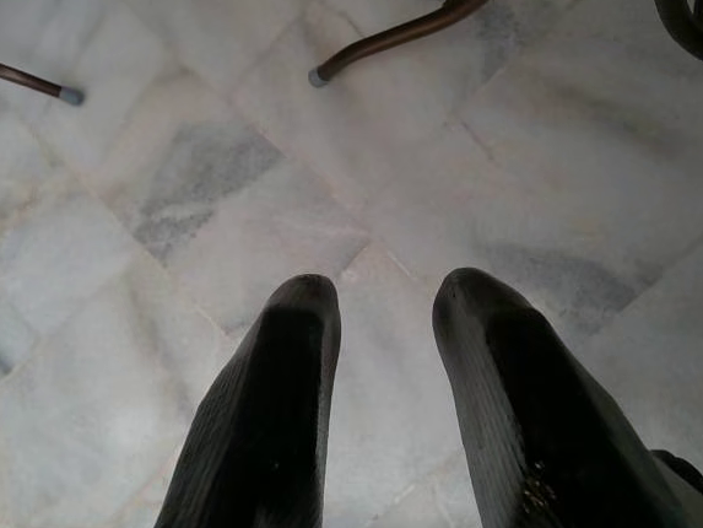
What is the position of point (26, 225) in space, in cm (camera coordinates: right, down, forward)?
(-55.2, -6.6, 84.7)

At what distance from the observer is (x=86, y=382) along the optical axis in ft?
2.580

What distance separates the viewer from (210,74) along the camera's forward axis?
0.795 meters

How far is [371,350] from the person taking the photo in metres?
0.670

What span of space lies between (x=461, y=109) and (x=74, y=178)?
0.636m

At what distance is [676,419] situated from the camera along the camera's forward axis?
586mm

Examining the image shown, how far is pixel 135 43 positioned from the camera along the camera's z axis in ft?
2.736

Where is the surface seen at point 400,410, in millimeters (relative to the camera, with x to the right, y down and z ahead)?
(63, 189, 648)

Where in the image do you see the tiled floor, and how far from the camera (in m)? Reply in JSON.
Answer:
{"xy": [140, 184], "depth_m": 0.798}

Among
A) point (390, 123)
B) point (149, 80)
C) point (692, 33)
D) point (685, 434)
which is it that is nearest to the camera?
point (692, 33)

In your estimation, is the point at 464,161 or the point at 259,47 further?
the point at 259,47

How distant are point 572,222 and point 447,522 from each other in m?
0.404

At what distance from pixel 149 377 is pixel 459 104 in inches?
23.65

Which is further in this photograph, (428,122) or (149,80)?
(149,80)

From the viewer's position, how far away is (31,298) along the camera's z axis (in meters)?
0.831

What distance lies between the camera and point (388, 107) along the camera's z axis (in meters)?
0.703

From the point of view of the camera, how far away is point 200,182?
76.9cm

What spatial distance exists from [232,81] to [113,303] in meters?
0.396
